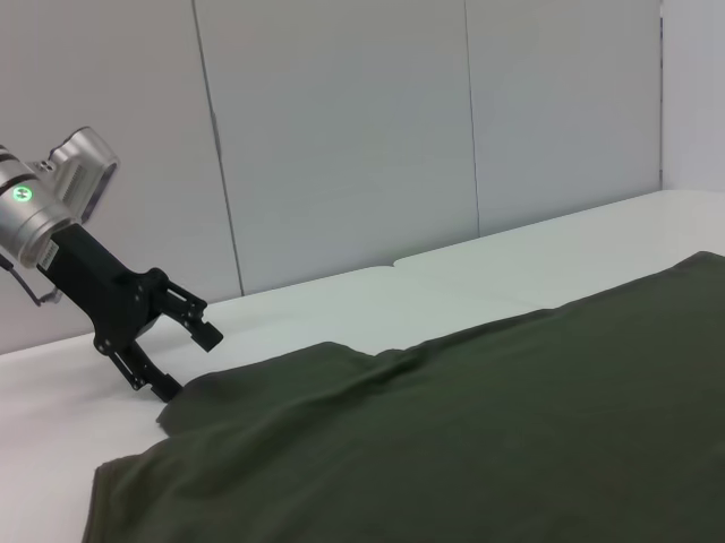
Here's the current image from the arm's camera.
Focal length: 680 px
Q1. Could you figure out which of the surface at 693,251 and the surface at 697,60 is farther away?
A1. The surface at 697,60 is further.

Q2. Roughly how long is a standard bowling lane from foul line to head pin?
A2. About 18.3 m (60 ft)

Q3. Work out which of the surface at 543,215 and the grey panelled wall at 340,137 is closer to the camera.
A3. The grey panelled wall at 340,137, it seems.

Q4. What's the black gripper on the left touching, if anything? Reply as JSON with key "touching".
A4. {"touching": "dark green cloth"}

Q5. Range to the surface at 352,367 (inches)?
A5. About 22.9 inches from the camera.

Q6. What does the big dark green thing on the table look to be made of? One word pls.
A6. Fabric

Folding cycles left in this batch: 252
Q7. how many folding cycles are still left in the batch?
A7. 252 folding cycles

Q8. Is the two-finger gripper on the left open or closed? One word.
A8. Open

